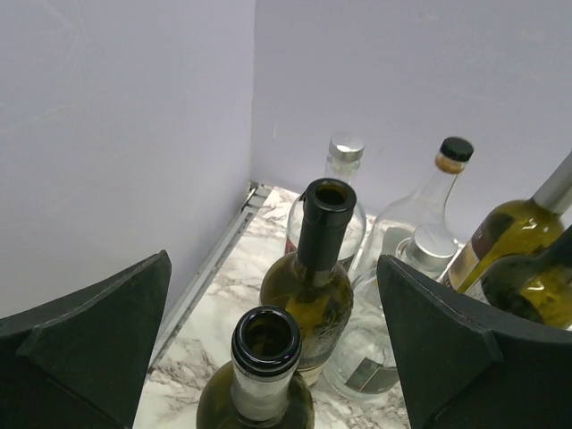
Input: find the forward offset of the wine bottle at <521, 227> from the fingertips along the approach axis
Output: approx. 0.130 m
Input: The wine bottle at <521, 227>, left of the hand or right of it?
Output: right
